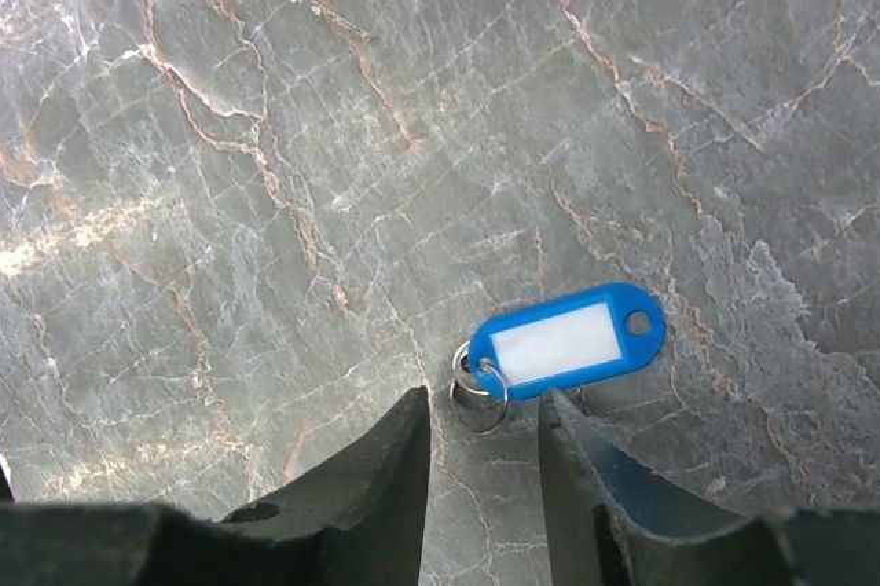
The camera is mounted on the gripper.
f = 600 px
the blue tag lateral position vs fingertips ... right by 24 millimetres
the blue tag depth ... 145 millimetres
